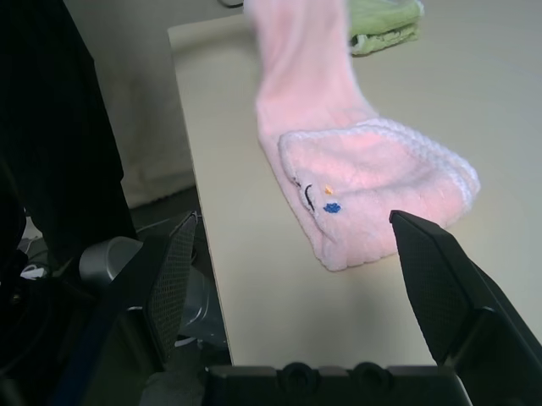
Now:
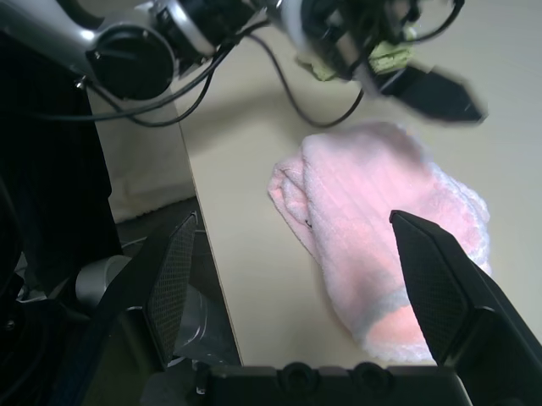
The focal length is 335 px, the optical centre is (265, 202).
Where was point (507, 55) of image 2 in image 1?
[526, 27]
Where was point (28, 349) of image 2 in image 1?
[28, 321]
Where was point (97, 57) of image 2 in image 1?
moved
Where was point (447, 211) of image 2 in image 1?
[439, 190]
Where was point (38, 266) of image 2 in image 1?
[52, 247]
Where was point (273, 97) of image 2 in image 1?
hidden
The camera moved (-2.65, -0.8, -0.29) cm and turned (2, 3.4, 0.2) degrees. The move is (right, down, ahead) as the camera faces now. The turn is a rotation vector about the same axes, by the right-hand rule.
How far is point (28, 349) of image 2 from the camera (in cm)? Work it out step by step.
Same point in image 1: (28, 321)
Lens distortion: small
Corrected for the turn = (28, 321) rotated by (-2, -3.4, -0.2) degrees = (-6, 341)
Parallax in x = -6 - 28 = -34 px
Pixels from centre = -6 - 265 = -271 px
Depth = (focal length · move right - pixels from centre · move ahead) / parallax = (335 · (-2.65) - (-271) · (-0.29)) / (-34) = (-887.75 - 78.59) / (-34) = -966.34 / (-34) = 28.4 cm
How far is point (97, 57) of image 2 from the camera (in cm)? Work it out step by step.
Same point in image 1: it moved, so can't triangulate
Depth by eye ≈ 23.9 cm
